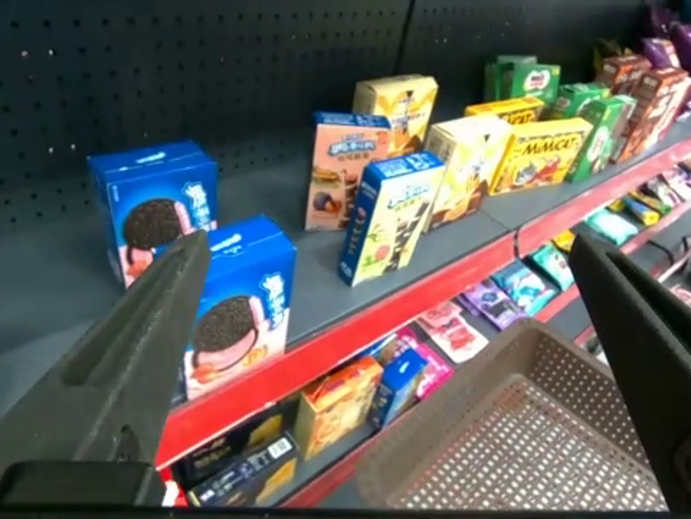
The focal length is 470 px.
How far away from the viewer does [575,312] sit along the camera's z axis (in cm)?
179.9

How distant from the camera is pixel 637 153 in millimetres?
999

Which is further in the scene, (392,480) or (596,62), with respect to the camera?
(596,62)

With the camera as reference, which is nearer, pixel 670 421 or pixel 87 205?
pixel 670 421

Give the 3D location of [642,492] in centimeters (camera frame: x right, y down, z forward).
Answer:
(37.8, 29.6, 58.5)

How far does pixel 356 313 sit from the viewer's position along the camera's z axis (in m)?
0.535

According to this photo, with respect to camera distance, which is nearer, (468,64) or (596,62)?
(468,64)

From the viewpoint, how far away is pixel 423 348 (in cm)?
105.9

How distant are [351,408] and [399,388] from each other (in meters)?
0.093

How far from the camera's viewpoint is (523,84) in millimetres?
902

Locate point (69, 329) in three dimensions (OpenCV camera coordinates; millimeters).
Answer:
(-267, 68, 461)

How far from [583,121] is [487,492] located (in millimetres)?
604

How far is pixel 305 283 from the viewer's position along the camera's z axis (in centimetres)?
54.7

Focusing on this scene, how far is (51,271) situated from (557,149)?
741 mm

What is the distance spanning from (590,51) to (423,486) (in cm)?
111.2

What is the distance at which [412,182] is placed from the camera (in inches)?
18.84

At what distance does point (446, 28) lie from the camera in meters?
0.790
